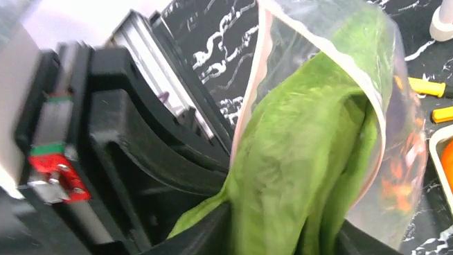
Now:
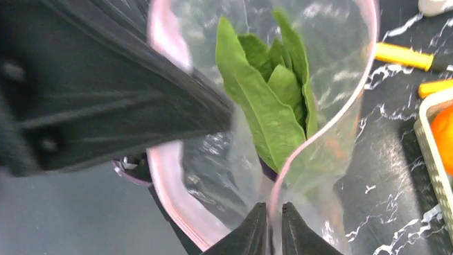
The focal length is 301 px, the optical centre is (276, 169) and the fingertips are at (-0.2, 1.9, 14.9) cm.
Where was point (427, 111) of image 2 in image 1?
[437, 143]
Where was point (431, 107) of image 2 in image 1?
[440, 140]
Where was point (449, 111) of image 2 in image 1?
out of view
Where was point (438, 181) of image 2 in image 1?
[450, 207]
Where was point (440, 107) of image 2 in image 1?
[450, 137]
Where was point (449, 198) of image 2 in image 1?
out of view
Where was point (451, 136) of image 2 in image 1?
out of view
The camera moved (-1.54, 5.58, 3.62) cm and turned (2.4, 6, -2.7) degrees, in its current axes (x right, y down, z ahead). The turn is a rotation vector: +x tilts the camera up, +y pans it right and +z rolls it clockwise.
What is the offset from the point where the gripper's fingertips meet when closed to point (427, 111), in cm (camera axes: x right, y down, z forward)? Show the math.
Match in image 1: (437, 143)
Lens distortion: small
With the camera's turn undone = (437, 143) rotated by (-2.4, -6, 2.7) degrees = (399, 163)
Disparity in y = 163 - 111 = 52 px
Pixels from centre = 163 - 169 = -6 px
Depth = (focal length * move down - pixels from centre * move ahead) / disparity = (301 * 5.58 - (-6) * 3.62) / 52 = (1679.58 - (-21.72)) / 52 = 1701.3 / 52 = 32.7 cm
Right of the camera = (x - centre x) * depth / focal length = (427 - 276) * 32.7 / 301 = 16.4 cm
Down from the camera = (y - centre y) * depth / focal length = (111 - 169) * 32.7 / 301 = -6.3 cm
Offset = (right, down, depth) - fingertips = (16.4, -6.3, 32.7) - (-0.2, 1.9, 14.9) = (16.6, -8.2, 17.8) cm
Is that point where the fingertips would close? no
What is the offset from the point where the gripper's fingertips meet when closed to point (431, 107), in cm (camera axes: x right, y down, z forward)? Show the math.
Match in image 1: (440, 140)
Lens distortion: small
With the camera's turn undone = (440, 140) rotated by (-2.4, -6, 2.7) degrees = (402, 160)
Disparity in y = 160 - 107 = 53 px
Pixels from centre = 160 - 169 = -9 px
Depth = (focal length * move down - pixels from centre * move ahead) / disparity = (301 * 5.58 - (-9) * 3.62) / 53 = (1679.58 - (-32.58)) / 53 = 1712.16 / 53 = 32.3 cm
Right of the camera = (x - centre x) * depth / focal length = (431 - 276) * 32.3 / 301 = 16.6 cm
Down from the camera = (y - centre y) * depth / focal length = (107 - 169) * 32.3 / 301 = -6.7 cm
Offset = (right, down, depth) - fingertips = (16.6, -6.7, 32.3) - (-0.2, 1.9, 14.9) = (16.8, -8.6, 17.4) cm
Is that point where the fingertips would close? no
